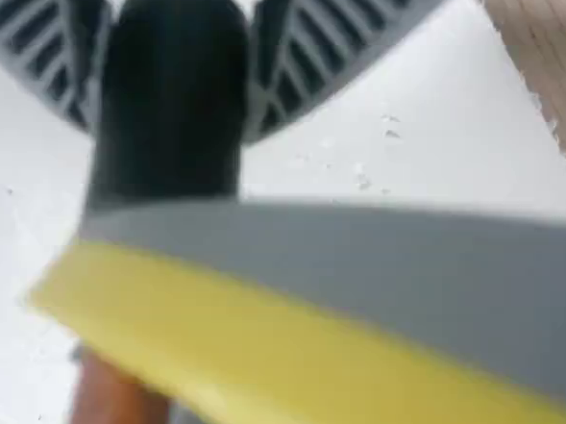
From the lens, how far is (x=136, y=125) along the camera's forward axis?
0.326 feet

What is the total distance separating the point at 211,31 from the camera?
0.106 meters

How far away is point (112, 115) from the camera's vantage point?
10.2 centimetres

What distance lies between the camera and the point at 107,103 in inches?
4.09

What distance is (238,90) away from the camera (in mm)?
110

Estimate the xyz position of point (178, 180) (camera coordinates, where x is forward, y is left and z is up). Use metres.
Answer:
(0.096, 0.023, 0.007)

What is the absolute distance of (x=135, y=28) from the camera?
104 mm

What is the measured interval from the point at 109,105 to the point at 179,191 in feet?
0.096

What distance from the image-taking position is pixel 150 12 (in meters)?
0.104

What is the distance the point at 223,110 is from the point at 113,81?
0.089 feet

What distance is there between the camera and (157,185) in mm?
95

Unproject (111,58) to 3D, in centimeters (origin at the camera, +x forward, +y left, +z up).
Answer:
(10.5, 4.2, 3.7)

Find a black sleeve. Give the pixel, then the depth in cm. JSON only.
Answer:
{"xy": [172, 99], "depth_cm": 10.0}
